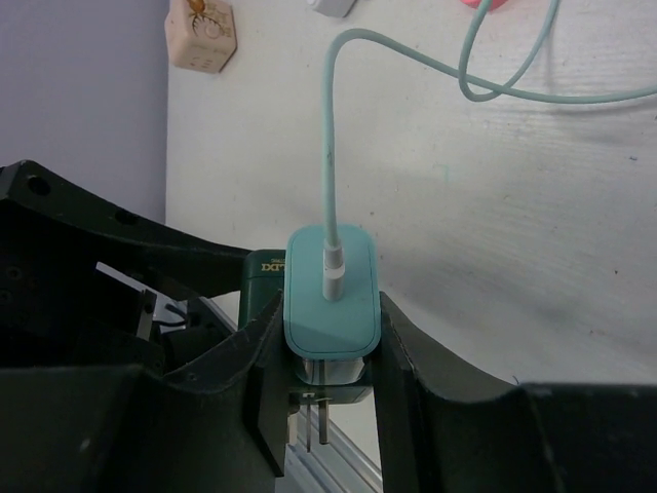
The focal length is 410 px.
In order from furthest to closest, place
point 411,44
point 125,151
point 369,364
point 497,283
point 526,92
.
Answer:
point 125,151
point 411,44
point 497,283
point 526,92
point 369,364

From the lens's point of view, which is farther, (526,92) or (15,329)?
(526,92)

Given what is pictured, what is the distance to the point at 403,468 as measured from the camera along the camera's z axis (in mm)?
72

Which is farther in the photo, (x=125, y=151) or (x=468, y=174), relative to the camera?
(x=125, y=151)

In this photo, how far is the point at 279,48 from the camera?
1.208ft

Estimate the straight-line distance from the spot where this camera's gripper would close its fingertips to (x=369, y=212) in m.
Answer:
0.15

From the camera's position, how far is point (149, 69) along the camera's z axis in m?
0.63

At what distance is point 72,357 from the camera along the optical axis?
0.17 meters

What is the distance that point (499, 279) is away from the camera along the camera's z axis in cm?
21.8

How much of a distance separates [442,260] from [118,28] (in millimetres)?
615

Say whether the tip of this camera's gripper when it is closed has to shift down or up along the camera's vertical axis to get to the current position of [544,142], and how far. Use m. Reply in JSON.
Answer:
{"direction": "up", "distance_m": 0.071}

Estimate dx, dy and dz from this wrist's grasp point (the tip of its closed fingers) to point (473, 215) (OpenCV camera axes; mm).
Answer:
(79, -39, 78)

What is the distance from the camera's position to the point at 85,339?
0.17m

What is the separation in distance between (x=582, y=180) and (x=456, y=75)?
0.285 ft

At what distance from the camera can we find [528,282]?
0.21m

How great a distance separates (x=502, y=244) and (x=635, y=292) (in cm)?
6.3

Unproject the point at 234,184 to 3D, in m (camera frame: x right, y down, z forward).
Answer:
(-0.117, -0.078, 0.462)

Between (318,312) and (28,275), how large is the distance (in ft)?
0.40

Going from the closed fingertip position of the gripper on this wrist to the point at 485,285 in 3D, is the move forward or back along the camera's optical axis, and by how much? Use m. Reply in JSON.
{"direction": "forward", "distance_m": 0.076}

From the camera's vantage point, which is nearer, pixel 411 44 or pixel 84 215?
pixel 84 215

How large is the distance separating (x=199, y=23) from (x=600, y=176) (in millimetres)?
396

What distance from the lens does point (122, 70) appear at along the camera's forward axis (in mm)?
606

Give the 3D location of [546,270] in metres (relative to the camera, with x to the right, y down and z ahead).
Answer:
(0.104, 0.009, 0.198)

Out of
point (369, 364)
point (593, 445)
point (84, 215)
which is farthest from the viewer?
point (84, 215)

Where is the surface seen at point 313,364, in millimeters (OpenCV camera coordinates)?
(-7, 33, 121)

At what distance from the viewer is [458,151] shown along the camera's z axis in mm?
232

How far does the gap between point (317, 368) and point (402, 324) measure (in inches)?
1.28
